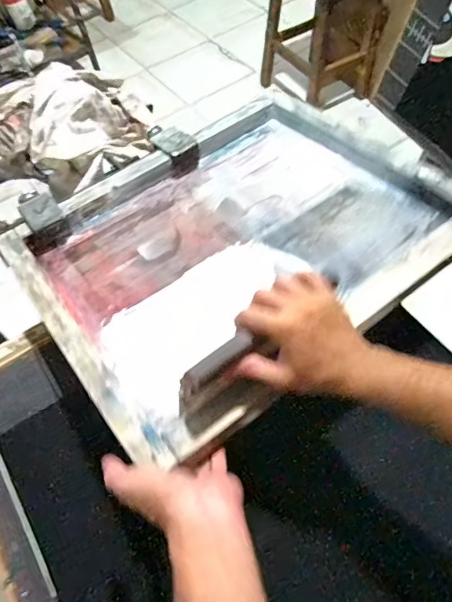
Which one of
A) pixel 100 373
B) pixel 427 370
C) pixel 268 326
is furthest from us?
pixel 100 373

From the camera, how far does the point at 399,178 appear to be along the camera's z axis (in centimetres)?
71.1

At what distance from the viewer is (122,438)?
47.3 cm

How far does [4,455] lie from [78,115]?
1.935 ft

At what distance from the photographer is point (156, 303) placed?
63.5 centimetres

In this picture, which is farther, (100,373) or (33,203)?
(33,203)

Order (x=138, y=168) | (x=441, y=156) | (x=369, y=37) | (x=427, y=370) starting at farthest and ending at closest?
(x=369, y=37)
(x=441, y=156)
(x=138, y=168)
(x=427, y=370)

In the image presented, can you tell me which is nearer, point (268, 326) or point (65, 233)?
point (268, 326)

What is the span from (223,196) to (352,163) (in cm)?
21.6

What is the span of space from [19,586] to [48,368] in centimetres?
27.0

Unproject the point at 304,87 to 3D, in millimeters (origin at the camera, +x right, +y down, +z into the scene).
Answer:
(347, -939, 2030)

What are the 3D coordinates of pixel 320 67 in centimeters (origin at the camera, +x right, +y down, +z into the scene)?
(39.0, -96.9, 191.8)

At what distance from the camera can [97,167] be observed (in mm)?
827

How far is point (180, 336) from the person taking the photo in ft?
1.971

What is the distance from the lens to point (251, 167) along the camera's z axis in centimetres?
78.9

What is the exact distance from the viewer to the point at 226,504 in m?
0.360

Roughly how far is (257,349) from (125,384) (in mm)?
185

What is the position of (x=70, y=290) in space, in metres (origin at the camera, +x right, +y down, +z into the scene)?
(-0.222, -0.015, 0.658)

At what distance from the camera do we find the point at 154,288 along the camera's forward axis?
0.651 meters

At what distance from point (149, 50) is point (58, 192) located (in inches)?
75.31

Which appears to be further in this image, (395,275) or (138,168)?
(138,168)

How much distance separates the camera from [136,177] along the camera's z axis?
29.91 inches

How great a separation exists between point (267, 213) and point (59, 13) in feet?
7.626
